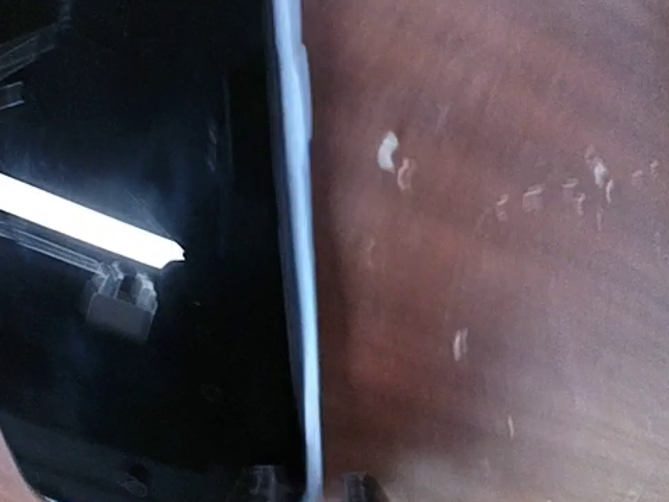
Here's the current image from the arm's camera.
### the depth at the spot at pixel column 460, row 396?
around 10.3 cm

### How far away does the spot at pixel column 590, row 161 sit from the point where this was shot?
around 9.4 cm

### Say the depth of the spot at pixel column 343, row 207.
around 9.4 cm

### In three-dimensional space, how far apart are the spot at pixel column 666, row 402 and the spot at pixel column 416, row 283?
around 8.7 cm

### what depth is the spot at pixel column 38, row 293 at
around 9.3 cm

